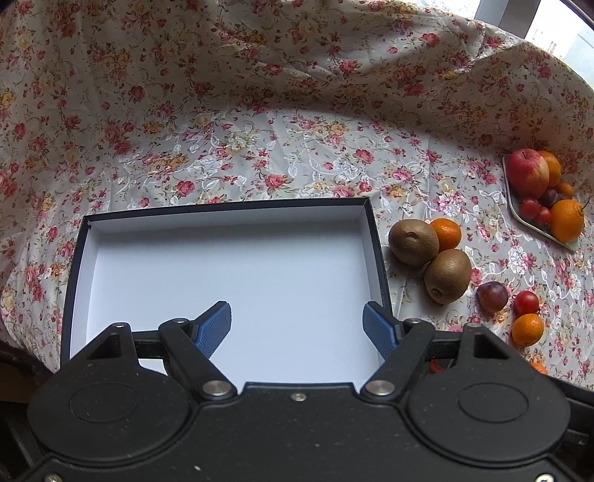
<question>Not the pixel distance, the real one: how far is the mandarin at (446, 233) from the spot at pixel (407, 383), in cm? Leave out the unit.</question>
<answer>24.2</answer>
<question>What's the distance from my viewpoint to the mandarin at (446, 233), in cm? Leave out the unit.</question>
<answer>26.2</answer>
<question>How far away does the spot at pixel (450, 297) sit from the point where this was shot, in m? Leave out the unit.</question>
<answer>0.235</answer>
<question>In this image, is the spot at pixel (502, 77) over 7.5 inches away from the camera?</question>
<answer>yes</answer>
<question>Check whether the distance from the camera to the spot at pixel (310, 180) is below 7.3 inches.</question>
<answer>no</answer>
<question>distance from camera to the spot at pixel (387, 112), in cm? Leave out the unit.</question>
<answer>37.7</answer>
